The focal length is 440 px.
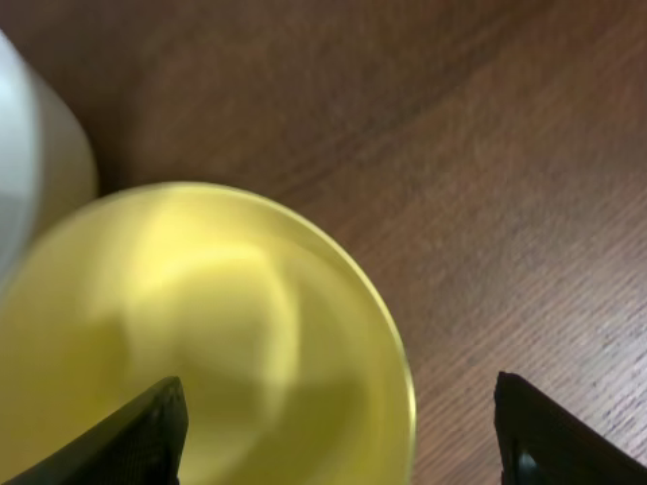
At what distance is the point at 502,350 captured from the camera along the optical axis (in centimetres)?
15.0

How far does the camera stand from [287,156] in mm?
163

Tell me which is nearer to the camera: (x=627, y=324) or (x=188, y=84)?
(x=627, y=324)

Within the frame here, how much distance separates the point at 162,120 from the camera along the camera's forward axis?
0.17m

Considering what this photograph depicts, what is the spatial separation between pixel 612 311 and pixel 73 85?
0.717ft

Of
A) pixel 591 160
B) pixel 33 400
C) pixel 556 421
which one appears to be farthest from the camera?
pixel 591 160

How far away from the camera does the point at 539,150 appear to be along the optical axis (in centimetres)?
15.4

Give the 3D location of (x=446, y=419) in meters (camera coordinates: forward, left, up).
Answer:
(0.149, -0.042, -0.061)

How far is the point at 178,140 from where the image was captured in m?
0.17

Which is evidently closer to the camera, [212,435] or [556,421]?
[556,421]

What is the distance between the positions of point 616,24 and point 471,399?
0.474 ft

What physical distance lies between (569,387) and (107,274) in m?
0.16

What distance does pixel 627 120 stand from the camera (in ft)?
0.50

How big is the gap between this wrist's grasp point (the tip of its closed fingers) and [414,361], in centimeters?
6.5

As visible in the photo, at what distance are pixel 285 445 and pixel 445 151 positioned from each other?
119mm

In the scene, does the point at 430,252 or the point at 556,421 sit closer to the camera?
the point at 556,421

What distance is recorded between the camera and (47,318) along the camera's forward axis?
0.440 ft

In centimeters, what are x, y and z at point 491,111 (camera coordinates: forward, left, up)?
(15.7, -6.1, 4.8)

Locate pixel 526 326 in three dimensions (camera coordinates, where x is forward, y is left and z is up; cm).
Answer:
(14.9, -7.0, -2.9)

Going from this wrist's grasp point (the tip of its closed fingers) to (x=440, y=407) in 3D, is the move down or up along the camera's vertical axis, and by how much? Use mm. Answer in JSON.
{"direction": "down", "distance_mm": 22}

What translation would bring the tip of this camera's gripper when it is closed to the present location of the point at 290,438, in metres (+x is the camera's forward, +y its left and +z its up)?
(0.058, 0.013, -0.034)

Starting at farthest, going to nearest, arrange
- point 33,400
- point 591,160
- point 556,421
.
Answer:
1. point 591,160
2. point 33,400
3. point 556,421

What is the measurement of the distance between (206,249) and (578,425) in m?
0.12

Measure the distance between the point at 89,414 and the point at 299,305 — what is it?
80mm

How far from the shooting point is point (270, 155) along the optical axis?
0.16m

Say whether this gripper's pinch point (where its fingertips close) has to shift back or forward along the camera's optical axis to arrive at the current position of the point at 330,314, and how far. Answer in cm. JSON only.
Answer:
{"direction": "forward", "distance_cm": 5.9}

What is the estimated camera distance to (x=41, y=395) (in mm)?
134
